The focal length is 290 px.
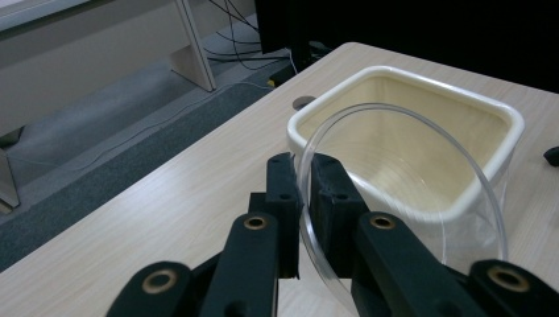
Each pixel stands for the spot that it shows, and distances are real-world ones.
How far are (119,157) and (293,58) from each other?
44.54 inches

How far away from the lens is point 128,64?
1446 mm

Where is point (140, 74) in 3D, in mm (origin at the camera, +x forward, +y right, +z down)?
(2154, -1044, -632)

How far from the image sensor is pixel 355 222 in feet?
0.263

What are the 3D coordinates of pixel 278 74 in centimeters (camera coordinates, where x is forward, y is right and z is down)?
(180.7, 0.5, -52.7)

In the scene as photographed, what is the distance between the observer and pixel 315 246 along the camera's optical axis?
8.6 centimetres

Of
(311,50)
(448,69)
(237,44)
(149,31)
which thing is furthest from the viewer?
(237,44)

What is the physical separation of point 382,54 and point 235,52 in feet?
5.624

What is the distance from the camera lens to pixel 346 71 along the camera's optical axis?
0.585 meters

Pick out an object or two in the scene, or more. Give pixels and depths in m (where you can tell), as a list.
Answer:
- cup (421,198)
- cream square bin (460,112): 0.277 m

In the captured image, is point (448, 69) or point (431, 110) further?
point (448, 69)

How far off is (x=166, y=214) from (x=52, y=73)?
1279 millimetres

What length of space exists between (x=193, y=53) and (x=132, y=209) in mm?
1472

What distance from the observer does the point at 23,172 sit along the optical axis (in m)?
1.552

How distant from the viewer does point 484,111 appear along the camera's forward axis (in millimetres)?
259

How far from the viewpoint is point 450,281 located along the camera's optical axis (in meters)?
0.052

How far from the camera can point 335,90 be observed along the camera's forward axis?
29.4cm

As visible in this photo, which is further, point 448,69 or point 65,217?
point 65,217
